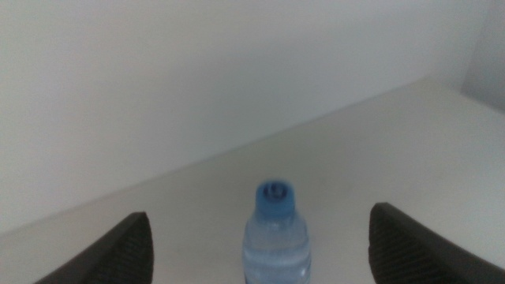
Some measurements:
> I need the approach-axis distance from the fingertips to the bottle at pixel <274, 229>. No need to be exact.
Around 17 cm.
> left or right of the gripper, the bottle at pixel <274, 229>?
Right.
